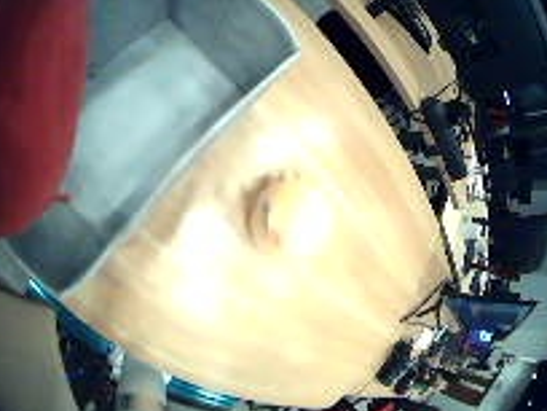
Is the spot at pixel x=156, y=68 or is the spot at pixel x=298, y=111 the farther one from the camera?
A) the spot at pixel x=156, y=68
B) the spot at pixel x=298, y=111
B
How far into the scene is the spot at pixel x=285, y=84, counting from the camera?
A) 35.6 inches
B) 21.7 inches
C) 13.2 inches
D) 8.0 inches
C
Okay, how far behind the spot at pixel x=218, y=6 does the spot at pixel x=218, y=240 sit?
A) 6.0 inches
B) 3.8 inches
A
